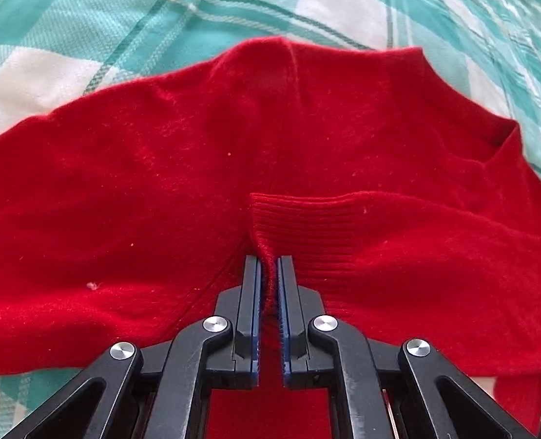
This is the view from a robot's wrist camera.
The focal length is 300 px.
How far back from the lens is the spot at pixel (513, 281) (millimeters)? 165 millimeters.
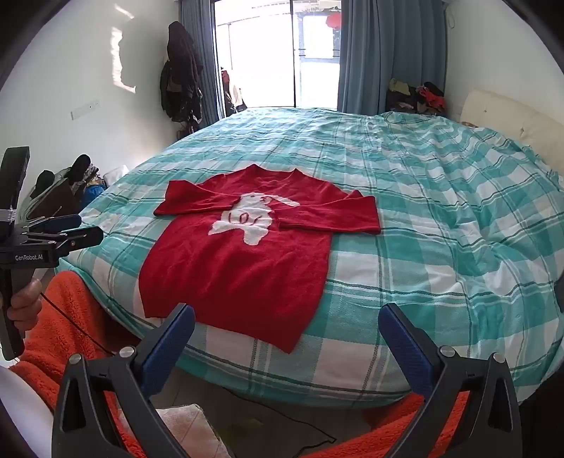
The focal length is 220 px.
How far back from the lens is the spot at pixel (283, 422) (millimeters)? 511 millimeters.
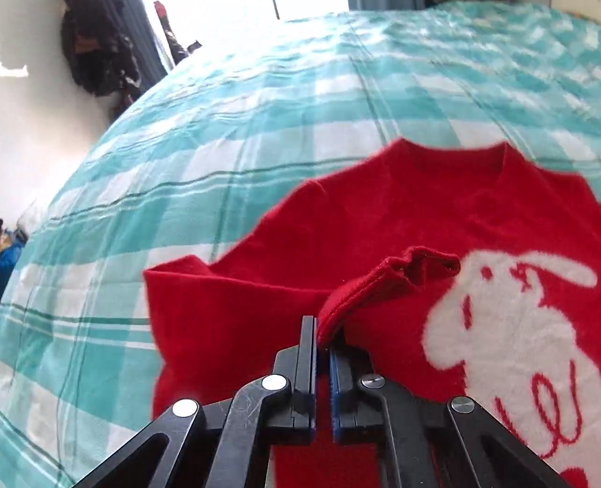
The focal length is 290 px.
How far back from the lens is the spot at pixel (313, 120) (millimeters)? 358 millimeters.
